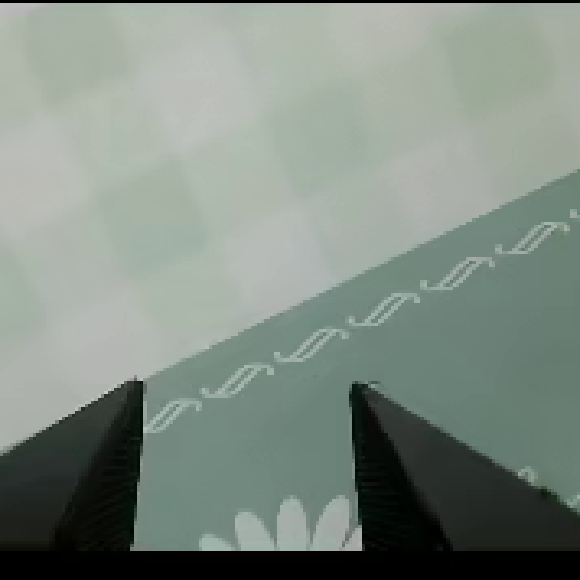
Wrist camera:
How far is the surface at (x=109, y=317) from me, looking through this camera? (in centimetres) 33 cm.
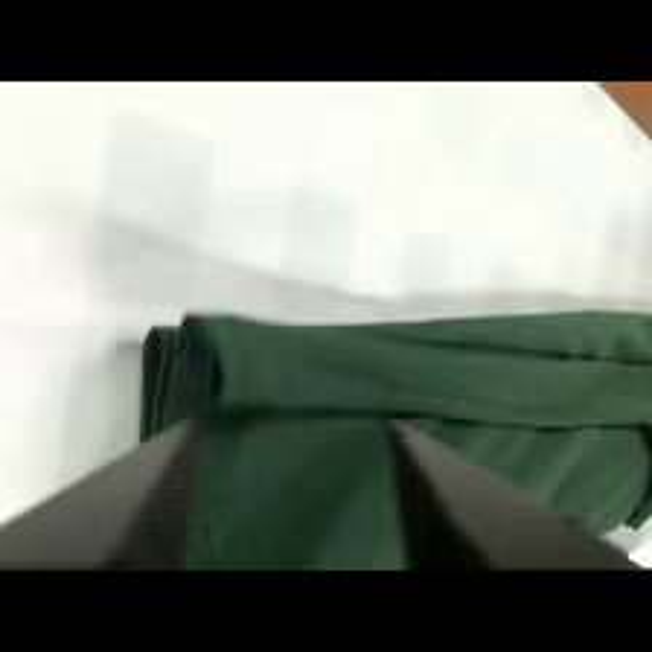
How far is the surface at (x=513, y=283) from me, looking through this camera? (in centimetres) 40 cm.
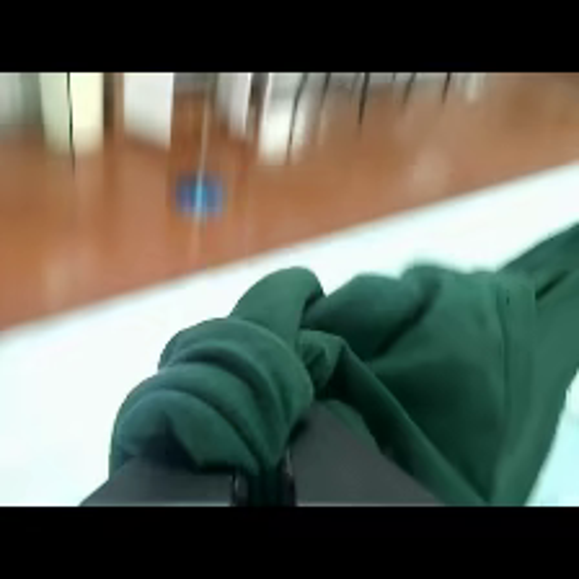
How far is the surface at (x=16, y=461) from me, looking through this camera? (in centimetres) 73 cm.
